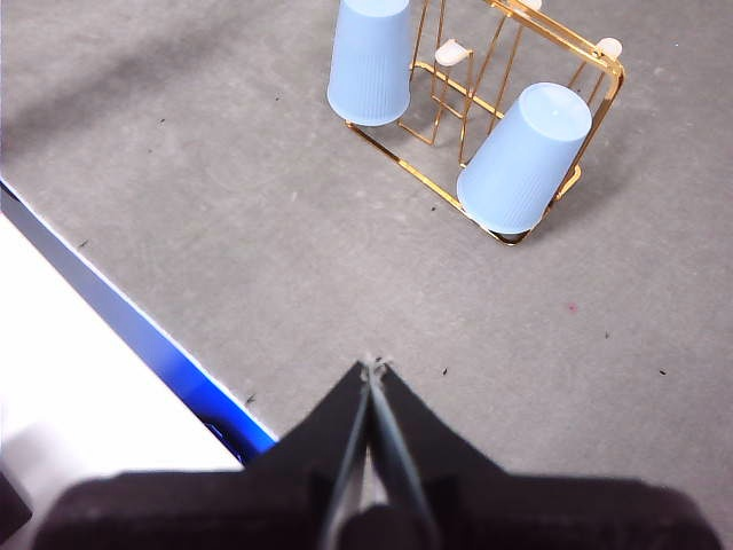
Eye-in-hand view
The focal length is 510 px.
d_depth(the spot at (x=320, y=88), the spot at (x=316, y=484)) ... 511 millimeters
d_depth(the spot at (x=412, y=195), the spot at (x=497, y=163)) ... 109 millimeters
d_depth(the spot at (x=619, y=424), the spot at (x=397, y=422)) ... 327 millimeters
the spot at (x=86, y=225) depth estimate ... 481 millimeters
